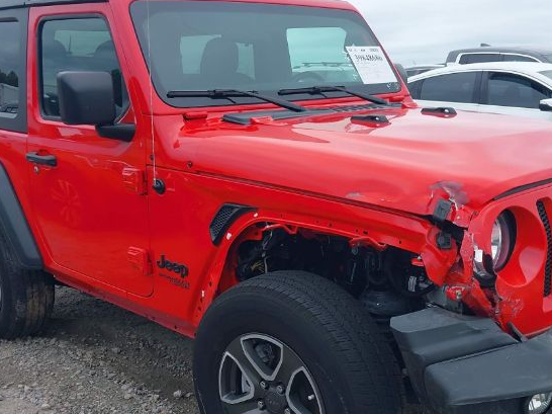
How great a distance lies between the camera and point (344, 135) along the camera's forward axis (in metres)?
2.79

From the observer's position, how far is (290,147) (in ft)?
8.69

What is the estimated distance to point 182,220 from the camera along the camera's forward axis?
9.77ft

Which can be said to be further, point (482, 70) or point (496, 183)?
point (482, 70)

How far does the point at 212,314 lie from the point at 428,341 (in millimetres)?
934

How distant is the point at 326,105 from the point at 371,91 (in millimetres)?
484

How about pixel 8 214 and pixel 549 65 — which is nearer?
pixel 8 214

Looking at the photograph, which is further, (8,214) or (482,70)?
(482,70)

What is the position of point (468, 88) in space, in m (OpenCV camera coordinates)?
(2.28, -1.40, 8.13)

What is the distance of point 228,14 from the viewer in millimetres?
3560

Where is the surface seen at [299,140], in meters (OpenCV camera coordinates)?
(0.09, -0.26, 2.74)

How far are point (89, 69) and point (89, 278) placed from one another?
1.06 metres

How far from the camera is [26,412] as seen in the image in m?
3.70

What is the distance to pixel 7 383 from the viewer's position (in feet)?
13.3

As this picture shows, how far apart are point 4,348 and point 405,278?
2996mm

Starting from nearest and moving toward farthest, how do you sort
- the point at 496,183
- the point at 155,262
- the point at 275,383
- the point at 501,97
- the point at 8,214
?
the point at 496,183 < the point at 275,383 < the point at 155,262 < the point at 8,214 < the point at 501,97

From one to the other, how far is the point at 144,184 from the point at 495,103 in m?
5.80

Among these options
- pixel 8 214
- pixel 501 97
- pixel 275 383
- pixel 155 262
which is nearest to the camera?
pixel 275 383

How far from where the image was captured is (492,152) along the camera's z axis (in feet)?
8.19

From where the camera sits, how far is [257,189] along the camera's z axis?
8.66 feet

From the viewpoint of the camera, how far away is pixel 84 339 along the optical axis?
4607 millimetres

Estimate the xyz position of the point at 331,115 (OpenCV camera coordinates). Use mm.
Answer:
(263, -431, 3304)

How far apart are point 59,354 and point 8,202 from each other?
1.00 meters
